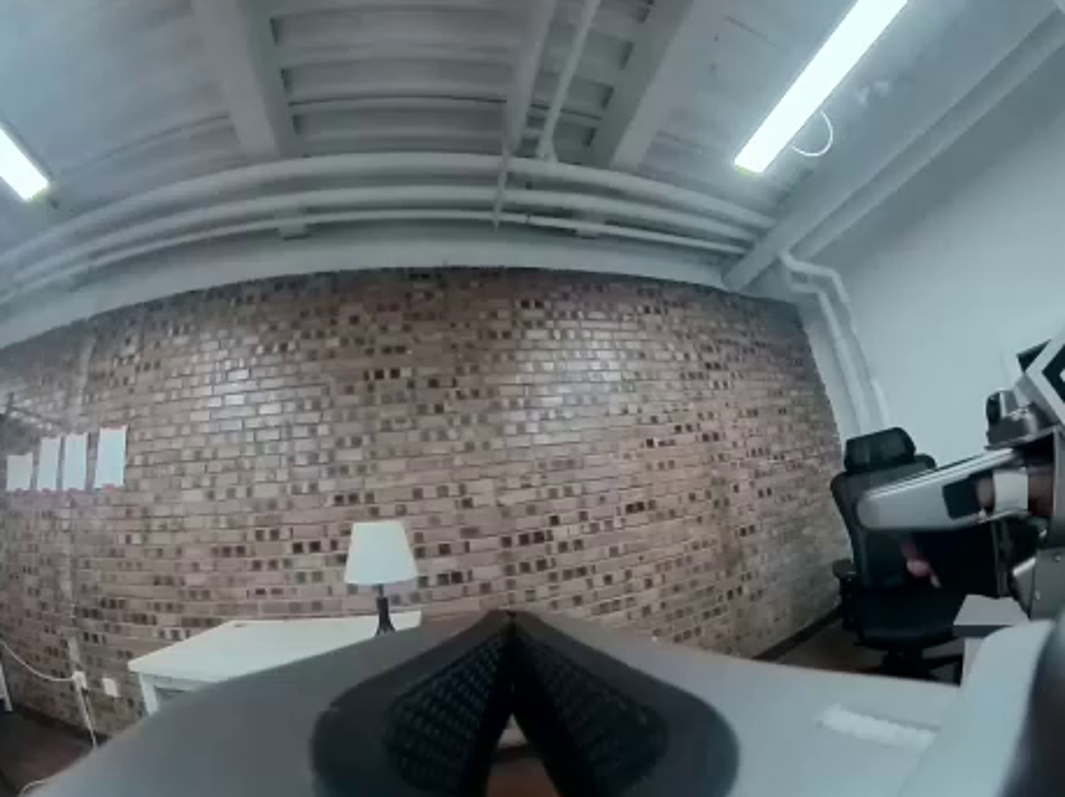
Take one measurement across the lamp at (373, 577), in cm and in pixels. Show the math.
Physical span: about 18.3 cm
Opposite edges: (350, 583), (414, 567)
Span in the image = sqrt((414 - 350)^2 + (583 - 567)^2) = 66 px
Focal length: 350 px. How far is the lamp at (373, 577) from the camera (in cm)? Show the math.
Distance = focal length * physical span / span in the image = 350 * 18.3 / 66 = 97.0 cm
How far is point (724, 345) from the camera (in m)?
2.01
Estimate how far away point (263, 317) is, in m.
1.47
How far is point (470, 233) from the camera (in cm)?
181.0
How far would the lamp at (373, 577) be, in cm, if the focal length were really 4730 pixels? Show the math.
Distance = focal length * physical span / span in the image = 4730 * 18.3 / 66 = 1311.5 cm
